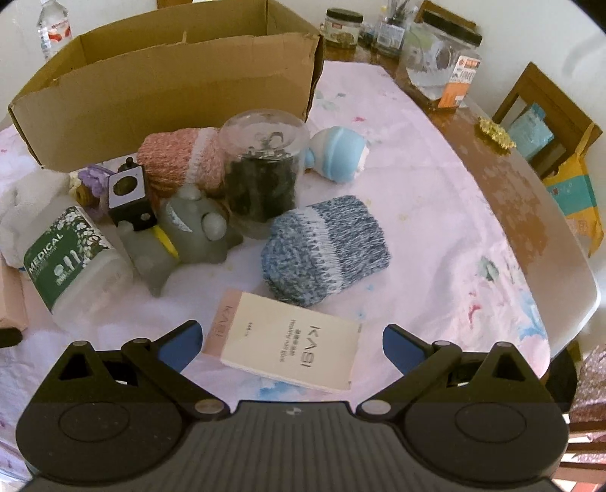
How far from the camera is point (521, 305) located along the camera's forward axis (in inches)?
7.54

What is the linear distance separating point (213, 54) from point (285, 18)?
14.6 centimetres

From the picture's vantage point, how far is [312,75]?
215mm

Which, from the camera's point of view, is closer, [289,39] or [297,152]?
[297,152]

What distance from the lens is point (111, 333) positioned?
0.153m

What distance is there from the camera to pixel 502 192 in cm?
26.6

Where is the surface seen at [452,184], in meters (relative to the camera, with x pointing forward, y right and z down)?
(0.252, 0.164, -0.079)

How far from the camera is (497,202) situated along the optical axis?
0.254 metres

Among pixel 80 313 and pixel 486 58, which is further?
pixel 486 58

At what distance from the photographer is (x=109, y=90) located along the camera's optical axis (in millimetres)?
162

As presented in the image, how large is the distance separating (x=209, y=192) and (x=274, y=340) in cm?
11.6

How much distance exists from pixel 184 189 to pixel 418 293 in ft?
0.571

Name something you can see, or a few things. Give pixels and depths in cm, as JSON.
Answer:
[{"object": "blue sock", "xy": [325, 249], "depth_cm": 15.2}, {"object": "cream KASI box", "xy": [288, 340], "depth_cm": 14.0}, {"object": "grey toy", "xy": [185, 234], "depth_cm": 15.3}, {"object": "pink sock", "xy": [181, 159], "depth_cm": 18.8}]

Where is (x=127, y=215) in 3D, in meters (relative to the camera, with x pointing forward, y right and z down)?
(0.150, -0.102, -0.027)

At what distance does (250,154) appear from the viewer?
147 mm

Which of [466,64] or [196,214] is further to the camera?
[466,64]

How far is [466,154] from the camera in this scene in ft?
0.958

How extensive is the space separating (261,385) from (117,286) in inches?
4.31
